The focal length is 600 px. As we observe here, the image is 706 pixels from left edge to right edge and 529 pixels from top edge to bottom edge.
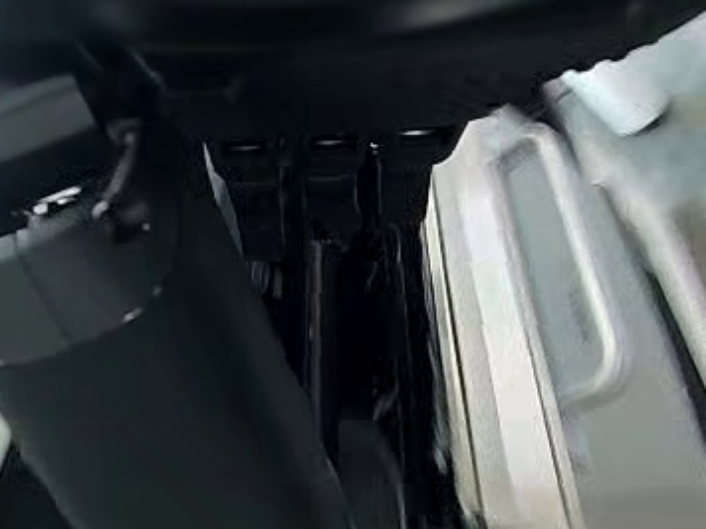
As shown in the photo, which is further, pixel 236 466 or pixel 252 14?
pixel 236 466

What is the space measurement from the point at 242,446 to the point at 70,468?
0.019 m

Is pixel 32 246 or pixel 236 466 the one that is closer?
pixel 32 246

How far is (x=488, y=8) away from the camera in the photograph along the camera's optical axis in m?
0.050

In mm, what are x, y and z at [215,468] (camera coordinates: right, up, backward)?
(-16, -23, -66)

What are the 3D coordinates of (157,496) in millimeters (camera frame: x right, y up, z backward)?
(-22, -26, -65)

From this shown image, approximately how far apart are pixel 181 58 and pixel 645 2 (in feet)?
0.123

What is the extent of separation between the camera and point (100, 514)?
0.213ft

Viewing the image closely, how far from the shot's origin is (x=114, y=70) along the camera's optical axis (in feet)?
0.170

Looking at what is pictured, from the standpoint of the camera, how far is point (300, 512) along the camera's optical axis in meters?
0.078

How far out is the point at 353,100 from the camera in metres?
0.064

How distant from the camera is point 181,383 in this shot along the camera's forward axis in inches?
2.31

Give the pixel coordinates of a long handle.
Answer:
[588, 246]

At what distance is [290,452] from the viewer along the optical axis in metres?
0.074

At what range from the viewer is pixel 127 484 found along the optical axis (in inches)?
2.46

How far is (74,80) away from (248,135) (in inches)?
0.98
